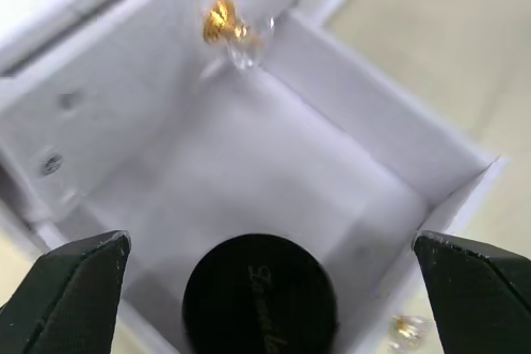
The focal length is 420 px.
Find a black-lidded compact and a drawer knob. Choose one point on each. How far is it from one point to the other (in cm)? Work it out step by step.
Black-lidded compact: at (258, 309), depth ≈ 13.2 cm
Drawer knob: at (246, 39), depth ≈ 14.7 cm
Difference across the image ≈ 9.1 cm
Depth difference = 14.7 − 13.2 = 1.5 cm
Total distance = √(difference across the image² + depth difference²) = √(9.1² + 1.5²) = 9.2 cm
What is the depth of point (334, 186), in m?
0.205
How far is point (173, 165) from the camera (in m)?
0.201
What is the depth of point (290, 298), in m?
0.134
